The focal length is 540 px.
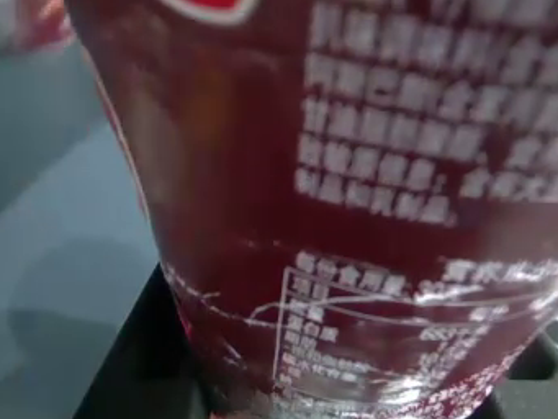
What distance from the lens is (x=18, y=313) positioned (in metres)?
0.25

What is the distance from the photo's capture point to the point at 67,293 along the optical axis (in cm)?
26.0

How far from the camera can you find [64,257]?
272 mm

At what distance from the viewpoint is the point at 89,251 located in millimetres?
278

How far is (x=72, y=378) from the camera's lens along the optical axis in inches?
9.24

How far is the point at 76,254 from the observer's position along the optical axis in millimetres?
275

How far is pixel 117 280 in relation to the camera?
27.2 centimetres
